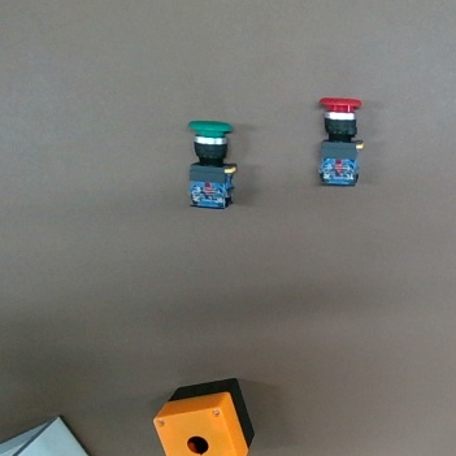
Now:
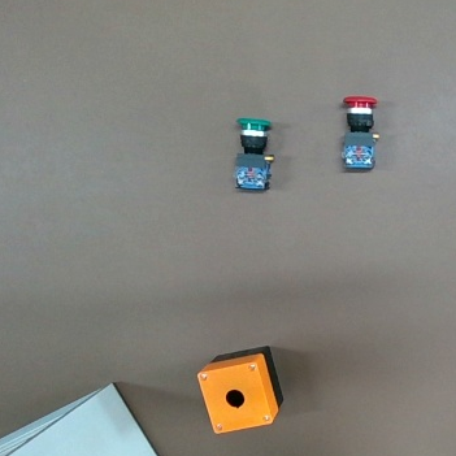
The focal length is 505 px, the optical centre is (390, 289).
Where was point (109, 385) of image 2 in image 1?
[56, 419]
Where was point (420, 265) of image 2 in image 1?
[409, 292]
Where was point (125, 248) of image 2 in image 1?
[62, 269]
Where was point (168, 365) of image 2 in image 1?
[122, 398]
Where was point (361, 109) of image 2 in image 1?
[342, 115]
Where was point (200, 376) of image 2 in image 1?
[157, 420]
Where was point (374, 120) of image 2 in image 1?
[358, 126]
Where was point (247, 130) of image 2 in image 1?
[202, 137]
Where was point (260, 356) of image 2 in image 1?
[226, 396]
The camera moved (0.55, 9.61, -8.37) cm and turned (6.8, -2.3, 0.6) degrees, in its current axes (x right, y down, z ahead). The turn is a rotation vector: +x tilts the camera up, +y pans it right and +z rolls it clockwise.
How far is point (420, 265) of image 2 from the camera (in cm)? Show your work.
Match in image 1: (409, 292)
Lens distortion: small
With the camera's turn undone = (409, 292) rotated by (-6.8, 2.3, -0.6) degrees = (430, 352)
Shift in y = 352 - 265 = 87 px
Pixels from centre = 352 - 289 = 63 px
Depth = (focal length × move down - pixels from centre × move ahead) / shift = (505 × 9.61 - 63 × (-8.37)) / 87 = (4853.05 - (-527.31)) / 87 = 5380.36 / 87 = 61.8 cm
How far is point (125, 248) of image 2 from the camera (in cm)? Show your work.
Match in image 1: (62, 269)
Lens distortion: small
With the camera's turn undone = (62, 269) rotated by (-6.8, 2.3, -0.6) degrees = (89, 332)
Shift in y = 332 - 248 = 84 px
Pixels from centre = 332 - 289 = 43 px
Depth = (focal length × move down - pixels from centre × move ahead) / shift = (505 × 9.61 - 43 × (-8.37)) / 84 = (4853.05 - (-359.91)) / 84 = 5212.96 / 84 = 62.1 cm
